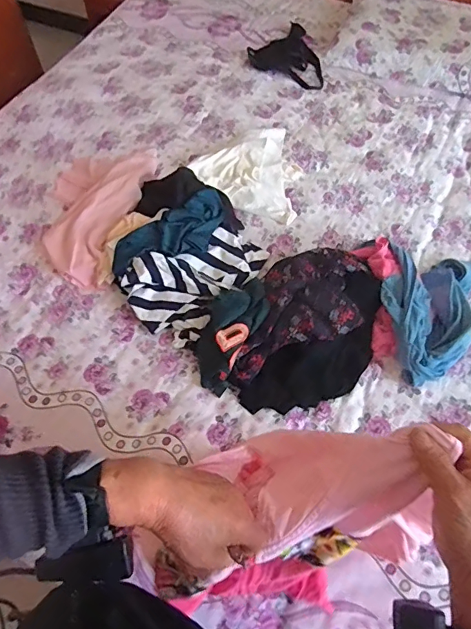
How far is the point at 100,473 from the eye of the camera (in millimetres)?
352

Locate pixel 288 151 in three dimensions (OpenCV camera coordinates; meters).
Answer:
(0.159, -0.488, 1.377)

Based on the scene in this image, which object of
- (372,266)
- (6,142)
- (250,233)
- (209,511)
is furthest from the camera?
(6,142)

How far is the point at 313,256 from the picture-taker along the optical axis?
1.07 meters

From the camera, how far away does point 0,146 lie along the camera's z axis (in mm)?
1422

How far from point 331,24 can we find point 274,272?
4.155ft

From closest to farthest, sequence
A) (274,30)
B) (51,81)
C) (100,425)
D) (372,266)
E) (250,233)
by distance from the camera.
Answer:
(100,425), (372,266), (250,233), (51,81), (274,30)

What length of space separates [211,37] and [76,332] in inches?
52.30

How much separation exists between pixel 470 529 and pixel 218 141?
1306mm

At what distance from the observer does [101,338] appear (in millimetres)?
1030

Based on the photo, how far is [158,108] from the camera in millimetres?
1496

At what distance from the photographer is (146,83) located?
1.60 metres

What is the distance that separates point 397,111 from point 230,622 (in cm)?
147.5

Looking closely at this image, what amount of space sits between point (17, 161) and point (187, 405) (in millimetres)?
948

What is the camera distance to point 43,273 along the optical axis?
3.731 ft

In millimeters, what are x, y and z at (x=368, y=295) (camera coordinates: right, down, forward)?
(298, -43, 1034)

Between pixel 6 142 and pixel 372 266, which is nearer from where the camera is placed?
pixel 372 266

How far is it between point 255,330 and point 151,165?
0.60 m

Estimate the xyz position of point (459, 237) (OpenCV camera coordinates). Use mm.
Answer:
(590, -201, 1209)

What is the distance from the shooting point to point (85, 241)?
113.6 centimetres

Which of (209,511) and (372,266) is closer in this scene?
(209,511)

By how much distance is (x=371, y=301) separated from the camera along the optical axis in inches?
40.52
